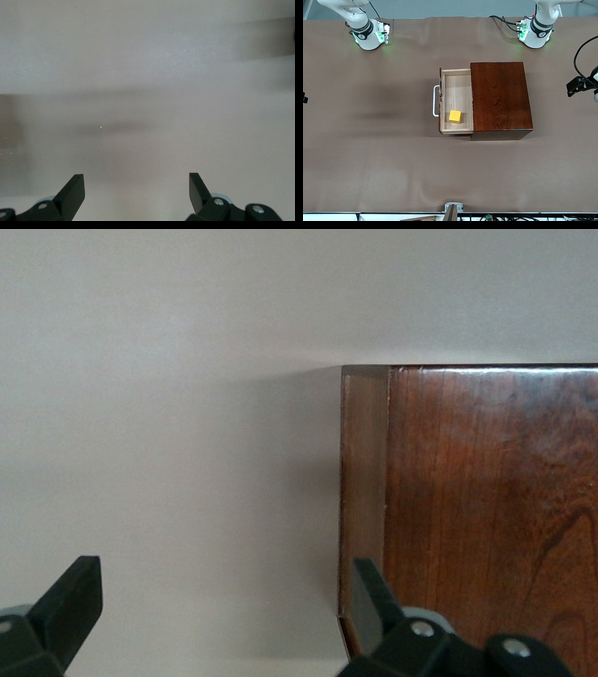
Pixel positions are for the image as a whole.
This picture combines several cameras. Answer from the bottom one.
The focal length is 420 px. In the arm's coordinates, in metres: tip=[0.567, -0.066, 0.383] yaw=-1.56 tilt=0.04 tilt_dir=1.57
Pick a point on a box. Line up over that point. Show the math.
Box: at (489, 503)
Spot straight below the gripper: (256, 441)
Offset right in the image ≈ 0.194 m
Offset up in the image ≈ -0.024 m
Image right, in the arm's axes = (cos(yaw), sin(yaw)) = (cos(-1.56), sin(-1.56)) = (0.011, -1.000)
Image up, in the arm's axes = (-sin(yaw), cos(yaw)) = (1.000, 0.011)
Move = offset right × image right + offset up × image up = 0.194 × (0.011, -1.000) + (-0.024) × (1.000, 0.011) = (-0.022, -0.194) m
Goal = tip + move = (0.567, -0.066) + (-0.022, -0.194) = (0.545, -0.260) m
Distance to move = √((-0.022)² + (-0.194)²) = 0.195 m
Already lined up (within 0.02 m)? 0.195 ≥ 0.02, so no
